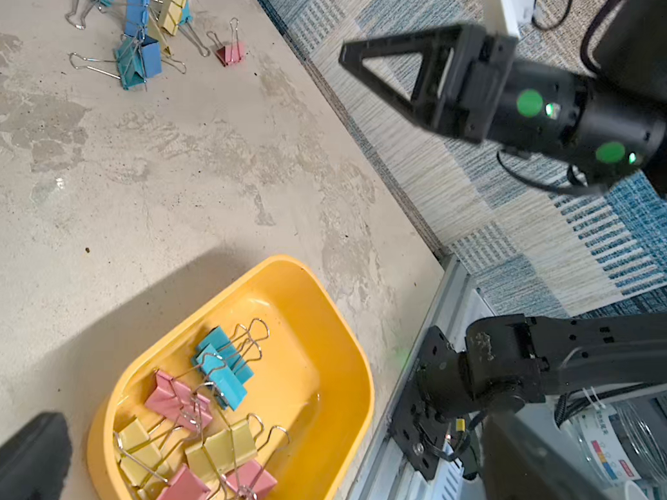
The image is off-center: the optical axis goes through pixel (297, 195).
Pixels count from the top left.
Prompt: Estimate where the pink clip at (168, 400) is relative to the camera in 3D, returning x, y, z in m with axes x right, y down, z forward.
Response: [-0.083, 0.148, 0.323]

